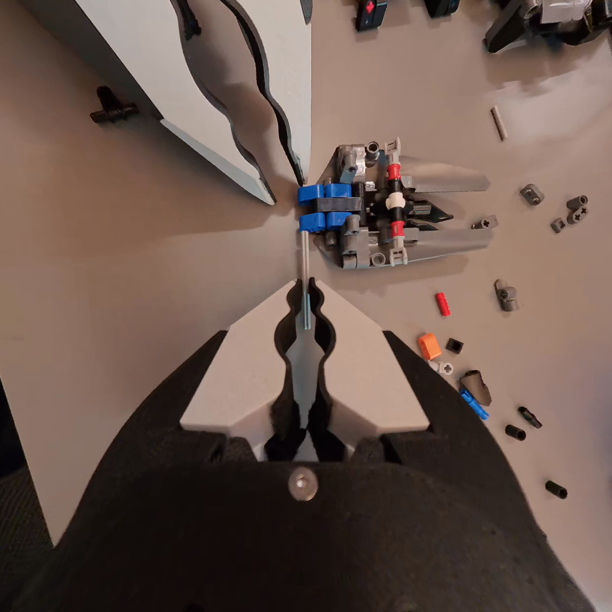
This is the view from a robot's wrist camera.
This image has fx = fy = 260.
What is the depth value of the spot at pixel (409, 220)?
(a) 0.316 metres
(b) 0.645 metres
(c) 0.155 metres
(c)
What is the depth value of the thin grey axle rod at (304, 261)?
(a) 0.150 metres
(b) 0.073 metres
(a)
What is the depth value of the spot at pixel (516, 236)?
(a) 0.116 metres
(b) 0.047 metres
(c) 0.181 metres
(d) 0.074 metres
(c)
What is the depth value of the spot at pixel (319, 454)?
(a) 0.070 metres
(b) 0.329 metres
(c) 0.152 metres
(c)
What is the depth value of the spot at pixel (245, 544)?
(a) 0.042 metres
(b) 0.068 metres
(a)
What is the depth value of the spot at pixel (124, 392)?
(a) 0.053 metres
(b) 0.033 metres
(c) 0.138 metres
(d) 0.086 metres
(c)
